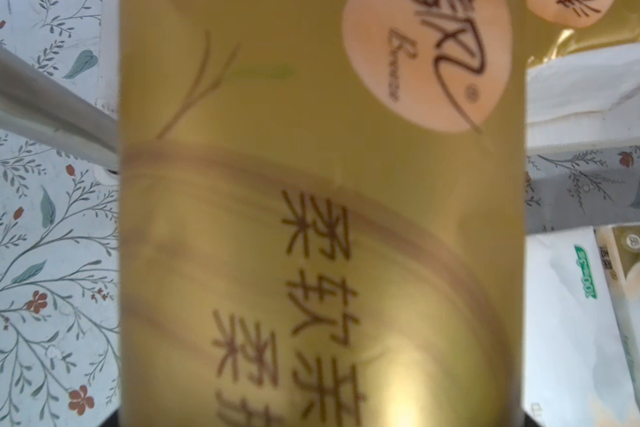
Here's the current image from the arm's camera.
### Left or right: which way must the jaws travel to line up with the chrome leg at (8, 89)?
Left, I think.

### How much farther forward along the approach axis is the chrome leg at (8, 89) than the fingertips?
Roughly 5.7 cm.

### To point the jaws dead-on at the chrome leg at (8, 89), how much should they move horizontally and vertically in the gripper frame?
You'd move 11.3 cm to the left and 6.6 cm up.

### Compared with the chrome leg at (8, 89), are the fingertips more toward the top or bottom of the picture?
The fingertips are closer to the bottom edge than the chrome leg at (8, 89).

